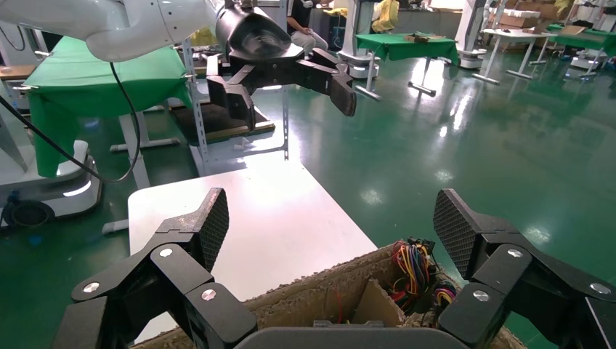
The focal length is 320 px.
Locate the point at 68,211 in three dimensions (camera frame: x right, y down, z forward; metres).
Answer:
(-1.390, 0.191, 1.807)

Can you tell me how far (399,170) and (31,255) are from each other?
2308 millimetres

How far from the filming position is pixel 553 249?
69.65 inches

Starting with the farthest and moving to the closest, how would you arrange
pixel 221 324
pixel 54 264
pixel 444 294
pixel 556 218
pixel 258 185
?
pixel 556 218, pixel 54 264, pixel 258 185, pixel 444 294, pixel 221 324

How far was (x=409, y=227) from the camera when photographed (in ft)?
6.186

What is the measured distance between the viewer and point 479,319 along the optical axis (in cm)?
7.1

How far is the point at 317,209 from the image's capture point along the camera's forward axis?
973mm

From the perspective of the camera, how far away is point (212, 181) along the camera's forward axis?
109.3 cm

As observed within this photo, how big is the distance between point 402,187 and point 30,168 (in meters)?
2.249

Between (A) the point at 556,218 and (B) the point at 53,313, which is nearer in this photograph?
(B) the point at 53,313

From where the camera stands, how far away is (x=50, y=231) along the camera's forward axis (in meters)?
1.774

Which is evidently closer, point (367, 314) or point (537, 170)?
point (367, 314)

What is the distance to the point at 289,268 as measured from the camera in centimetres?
77.3

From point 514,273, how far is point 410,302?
38.6 cm

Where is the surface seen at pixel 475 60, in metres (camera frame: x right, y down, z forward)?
(2.573, -1.823, 4.894)

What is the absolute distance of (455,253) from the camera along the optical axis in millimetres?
126

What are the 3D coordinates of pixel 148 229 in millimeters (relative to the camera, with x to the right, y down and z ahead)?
(-445, 142, 869)

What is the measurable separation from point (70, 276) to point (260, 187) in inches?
46.09

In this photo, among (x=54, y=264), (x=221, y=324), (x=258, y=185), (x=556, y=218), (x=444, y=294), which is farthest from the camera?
(x=556, y=218)

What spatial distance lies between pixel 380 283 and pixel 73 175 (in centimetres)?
195.0

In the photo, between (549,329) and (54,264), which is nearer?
(549,329)

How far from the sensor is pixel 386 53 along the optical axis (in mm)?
3308

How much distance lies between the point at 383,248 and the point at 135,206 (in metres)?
0.801
